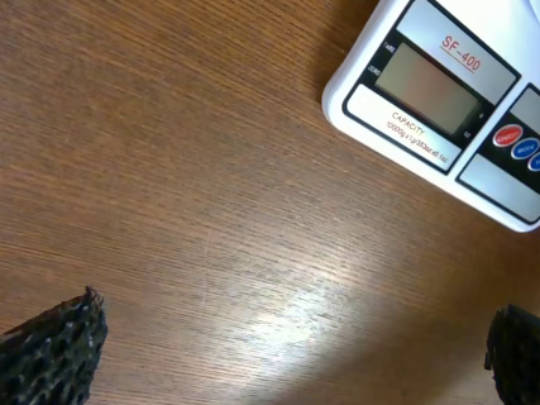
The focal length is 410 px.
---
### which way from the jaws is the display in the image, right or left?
Right.

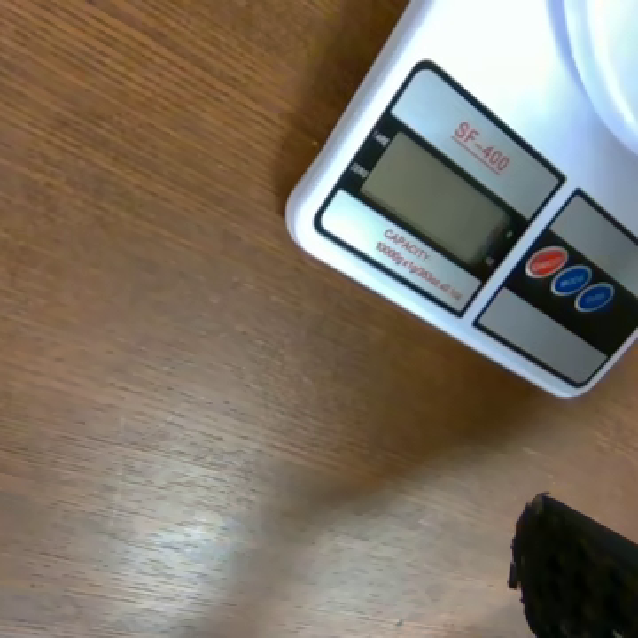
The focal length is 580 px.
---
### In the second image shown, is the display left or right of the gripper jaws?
Right.

